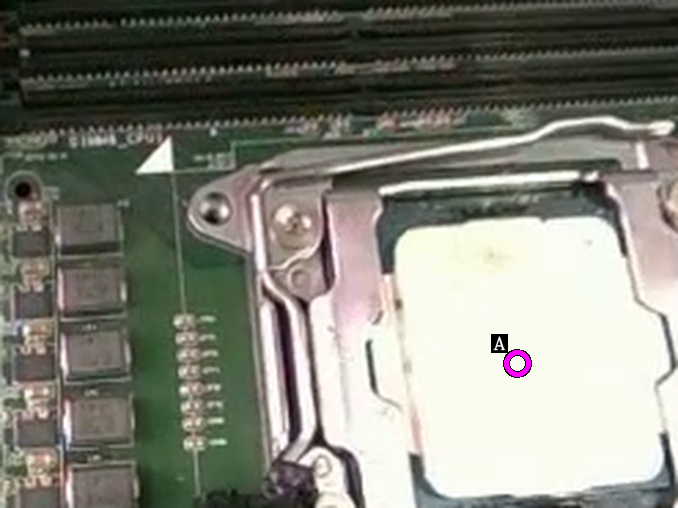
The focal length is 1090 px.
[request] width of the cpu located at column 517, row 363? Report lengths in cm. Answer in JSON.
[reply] {"estimate_cm": 4.4}
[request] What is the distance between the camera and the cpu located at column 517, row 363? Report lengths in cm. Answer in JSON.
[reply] {"estimate_cm": 17.6}
